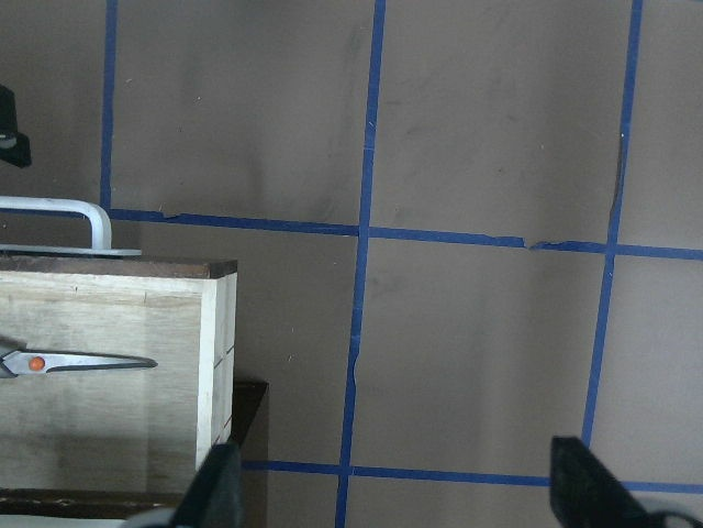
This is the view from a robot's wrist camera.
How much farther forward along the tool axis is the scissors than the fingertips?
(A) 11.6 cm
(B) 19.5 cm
(B) 19.5 cm

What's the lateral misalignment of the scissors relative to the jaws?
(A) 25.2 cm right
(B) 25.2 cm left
(B) 25.2 cm left

